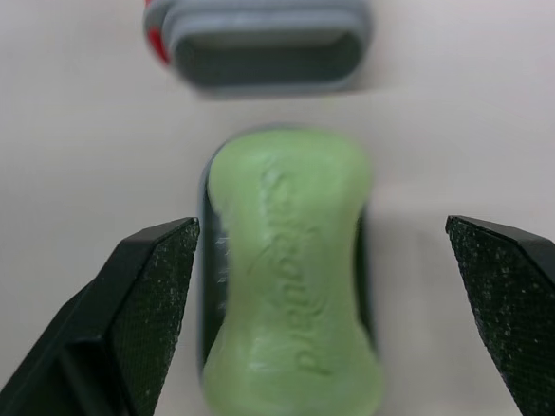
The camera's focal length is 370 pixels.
(1) Between the surface at (524, 366) and the surface at (316, 200), how much farther out is the latter?
Solution: approximately 31mm
(2) Between the surface at (171, 249) and the surface at (323, 137), how much farther out is the latter?
Solution: approximately 27mm
(3) Between the surface at (244, 411) and the surface at (313, 141), how much farther out is the latter?
Solution: approximately 21mm
(4) distance from camera to the surface at (472, 291)?
Solution: approximately 87mm
(5) Distance between the surface at (313, 141) and the surface at (171, 249) please
Solution: approximately 51mm
